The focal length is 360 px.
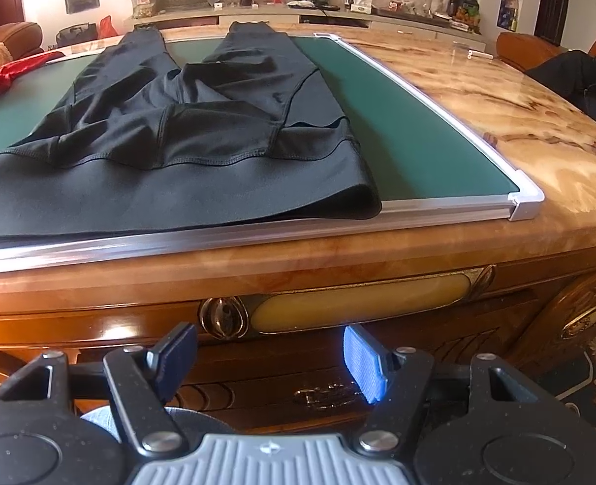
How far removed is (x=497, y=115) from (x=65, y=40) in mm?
2261

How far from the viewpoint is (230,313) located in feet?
0.790

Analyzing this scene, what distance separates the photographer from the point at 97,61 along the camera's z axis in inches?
18.65

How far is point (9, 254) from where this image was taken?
0.567 ft

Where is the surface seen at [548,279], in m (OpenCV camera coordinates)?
(0.269, 0.037, 0.324)

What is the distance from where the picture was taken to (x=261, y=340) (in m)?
0.285

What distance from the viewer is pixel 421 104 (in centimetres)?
39.6

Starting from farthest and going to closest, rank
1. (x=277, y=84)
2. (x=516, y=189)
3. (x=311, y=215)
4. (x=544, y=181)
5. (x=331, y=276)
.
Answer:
(x=277, y=84), (x=544, y=181), (x=516, y=189), (x=331, y=276), (x=311, y=215)

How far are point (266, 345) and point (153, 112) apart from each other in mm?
208

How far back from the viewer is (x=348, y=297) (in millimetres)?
251

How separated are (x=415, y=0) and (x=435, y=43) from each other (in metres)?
1.772

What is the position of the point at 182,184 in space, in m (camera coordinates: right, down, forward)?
(-0.074, -0.038, 0.226)

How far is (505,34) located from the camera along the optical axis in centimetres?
137.3

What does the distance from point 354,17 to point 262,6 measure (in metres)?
0.545

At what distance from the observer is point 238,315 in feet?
0.802

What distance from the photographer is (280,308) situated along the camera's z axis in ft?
0.810

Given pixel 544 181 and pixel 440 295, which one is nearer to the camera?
pixel 440 295

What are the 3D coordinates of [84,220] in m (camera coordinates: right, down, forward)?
(-0.125, -0.014, 0.190)

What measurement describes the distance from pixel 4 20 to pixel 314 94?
272.6cm

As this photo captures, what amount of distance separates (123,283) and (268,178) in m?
0.114

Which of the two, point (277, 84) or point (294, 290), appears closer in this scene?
point (294, 290)

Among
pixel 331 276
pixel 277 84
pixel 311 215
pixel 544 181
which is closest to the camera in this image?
pixel 311 215

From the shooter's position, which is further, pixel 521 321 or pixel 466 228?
pixel 521 321
